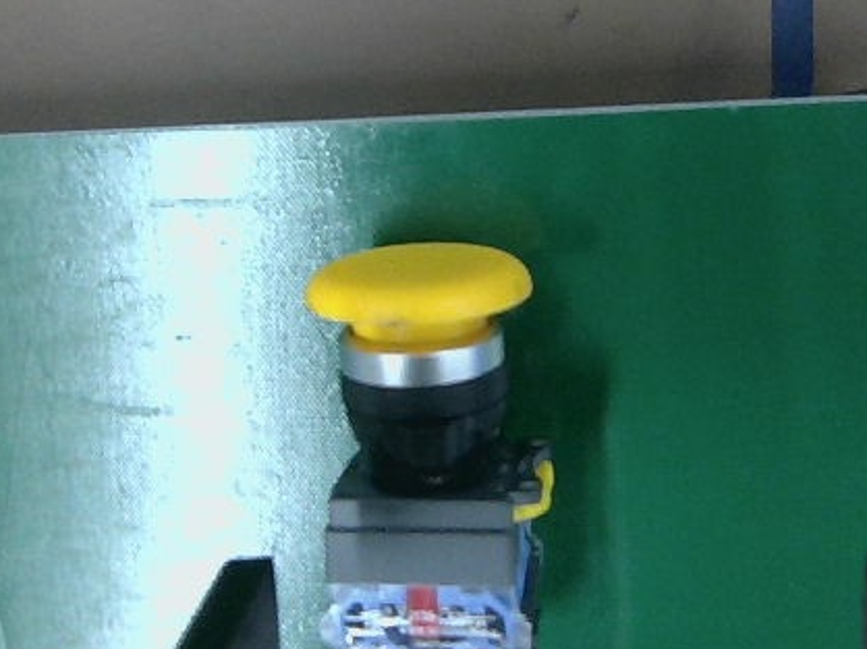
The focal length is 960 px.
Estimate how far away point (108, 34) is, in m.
0.27
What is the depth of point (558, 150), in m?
0.18
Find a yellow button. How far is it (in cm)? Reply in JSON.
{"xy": [422, 295], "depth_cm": 16.5}
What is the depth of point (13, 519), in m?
0.20
